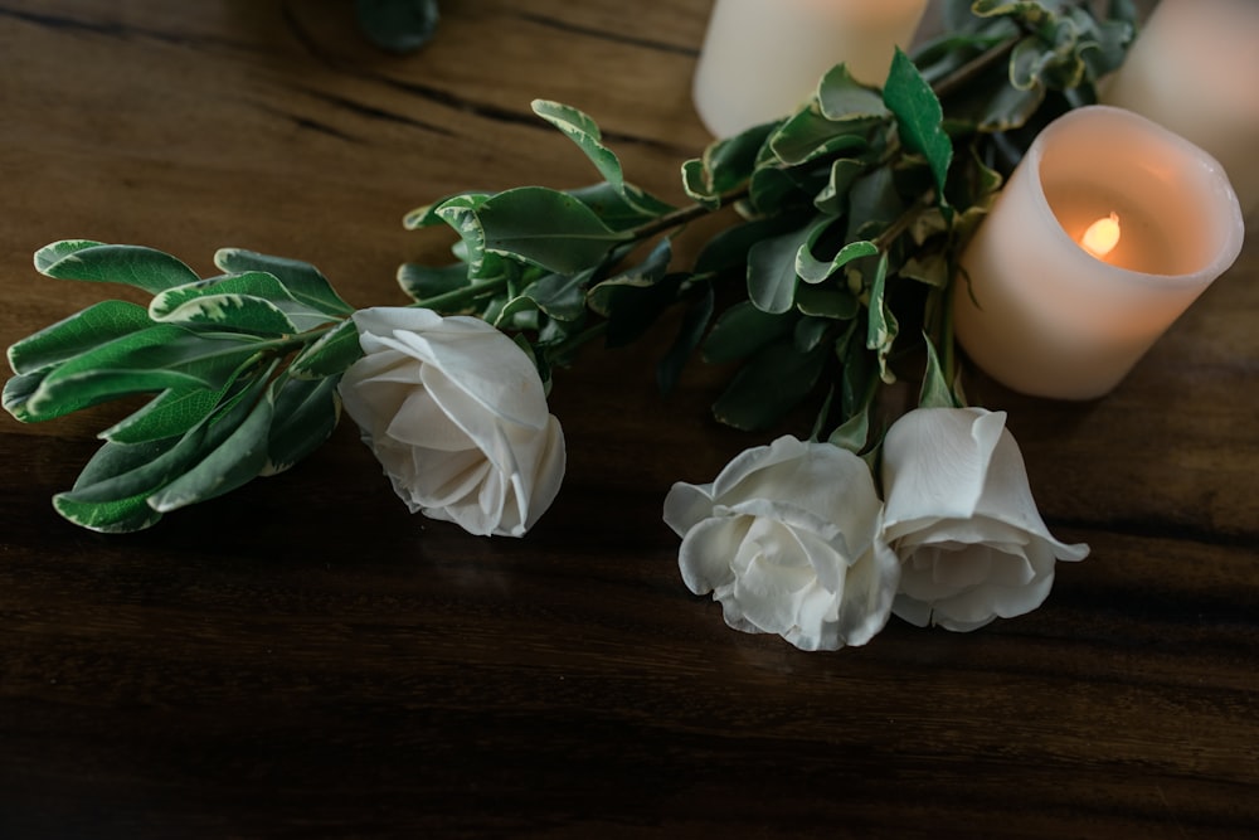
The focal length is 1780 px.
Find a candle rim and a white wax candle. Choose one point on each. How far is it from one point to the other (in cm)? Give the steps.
Candle rim: pixel (1184, 150), depth ≈ 59.5 cm
White wax candle: pixel (1059, 267), depth ≈ 56.3 cm
Difference across the image ≈ 6.5 cm
Depth difference = 59.5 − 56.3 = 3.2 cm
Distance = √(difference across the image² + depth difference²) = √(6.5² + 3.2²) = 7.2 cm
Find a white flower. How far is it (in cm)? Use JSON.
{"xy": [788, 545], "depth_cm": 51.4}
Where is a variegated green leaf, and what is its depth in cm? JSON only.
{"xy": [113, 265], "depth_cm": 52.1}
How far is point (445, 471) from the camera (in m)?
0.527
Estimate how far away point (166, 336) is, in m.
0.510
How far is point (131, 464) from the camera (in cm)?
51.9
